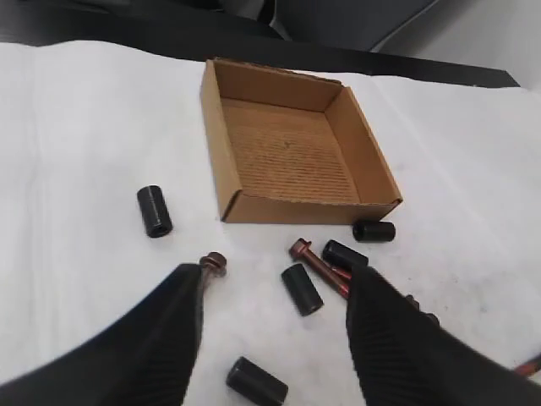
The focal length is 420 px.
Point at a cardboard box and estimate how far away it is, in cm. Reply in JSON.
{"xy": [297, 158], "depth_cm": 39.9}
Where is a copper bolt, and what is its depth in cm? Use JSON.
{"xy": [299, 251], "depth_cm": 31.6}
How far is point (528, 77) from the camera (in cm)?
76.2
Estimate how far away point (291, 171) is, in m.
0.385
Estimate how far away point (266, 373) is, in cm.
24.8
